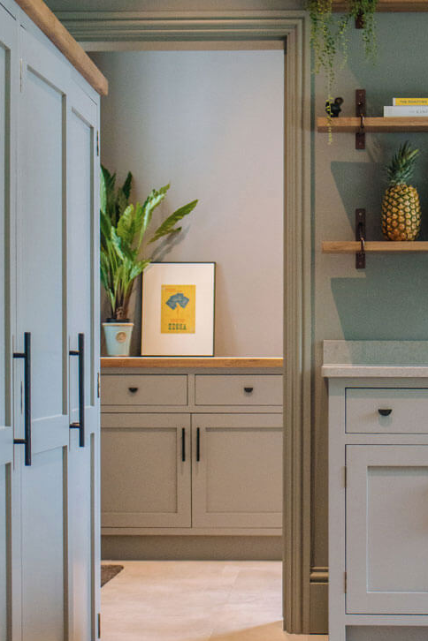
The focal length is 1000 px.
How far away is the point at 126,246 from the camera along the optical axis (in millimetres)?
5591

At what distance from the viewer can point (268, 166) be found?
5.80 metres

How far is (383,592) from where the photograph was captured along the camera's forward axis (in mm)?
3252

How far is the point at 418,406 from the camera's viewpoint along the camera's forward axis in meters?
3.30

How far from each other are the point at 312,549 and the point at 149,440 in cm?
158

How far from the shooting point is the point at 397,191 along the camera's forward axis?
3.63m

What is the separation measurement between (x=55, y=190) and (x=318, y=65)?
5.58 ft

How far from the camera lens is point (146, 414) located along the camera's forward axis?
16.7 feet

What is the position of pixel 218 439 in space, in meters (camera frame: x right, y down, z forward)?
(0.02, 0.61, 5.09)

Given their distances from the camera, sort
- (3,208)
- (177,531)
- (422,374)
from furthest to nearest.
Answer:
(177,531) > (422,374) > (3,208)

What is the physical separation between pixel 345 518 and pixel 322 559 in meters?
0.47

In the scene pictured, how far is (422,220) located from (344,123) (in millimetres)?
470

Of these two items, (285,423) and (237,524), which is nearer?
(285,423)

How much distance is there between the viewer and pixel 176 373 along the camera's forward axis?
201 inches

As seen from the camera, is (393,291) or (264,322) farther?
(264,322)

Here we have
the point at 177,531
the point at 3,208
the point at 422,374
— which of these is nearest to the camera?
the point at 3,208

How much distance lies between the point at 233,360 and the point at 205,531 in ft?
2.92

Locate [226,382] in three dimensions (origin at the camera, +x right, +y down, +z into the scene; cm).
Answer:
(7, 32, 510)

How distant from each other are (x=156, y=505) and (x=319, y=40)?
97.4 inches

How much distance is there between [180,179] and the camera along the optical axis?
230 inches

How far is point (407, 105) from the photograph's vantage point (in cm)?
366

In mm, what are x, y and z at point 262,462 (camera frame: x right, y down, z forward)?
(247, 728, 5080)

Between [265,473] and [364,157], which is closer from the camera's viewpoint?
[364,157]
